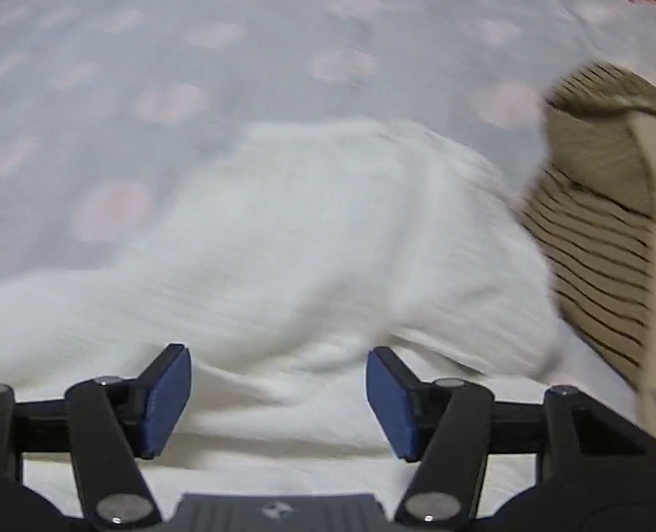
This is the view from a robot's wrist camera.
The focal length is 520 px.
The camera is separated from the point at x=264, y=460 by 27.5 cm.
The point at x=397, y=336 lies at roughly 29.0 cm from the camera.
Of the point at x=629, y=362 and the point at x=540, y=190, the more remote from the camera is the point at x=540, y=190.
